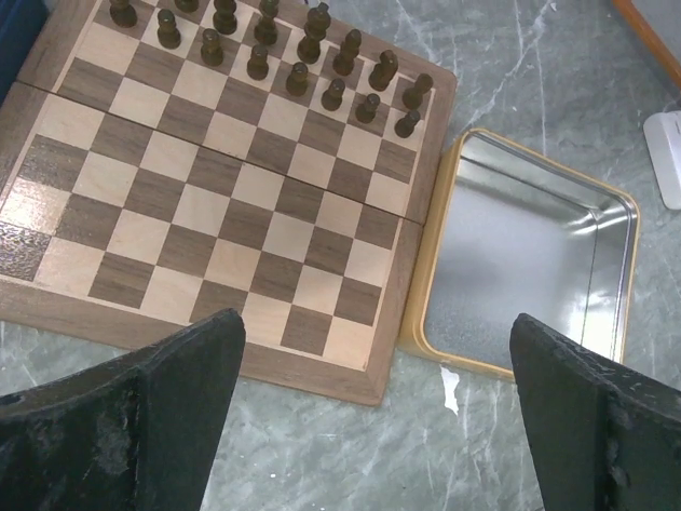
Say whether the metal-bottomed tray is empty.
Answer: Yes, the tray is empty.
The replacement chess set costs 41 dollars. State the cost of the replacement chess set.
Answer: 41 dollars.
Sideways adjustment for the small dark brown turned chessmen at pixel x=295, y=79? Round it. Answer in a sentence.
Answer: The side-to-side move that centers the gripper on the small dark brown turned chessmen at pixel x=295, y=79 is 7 cm left.
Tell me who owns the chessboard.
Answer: I can't tell who owns the chessboard from the photo.
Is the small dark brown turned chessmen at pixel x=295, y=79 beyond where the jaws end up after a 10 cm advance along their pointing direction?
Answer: Yep.
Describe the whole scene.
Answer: A wooden chessboard with dark pieces grouped along one end lies on a grey marbled surface, next to an empty tray with a shiny metallic inside and a yellowish rim. Two dark gripper fingers reach in from the bottom corners, and a white object sits partly in view at the right edge.
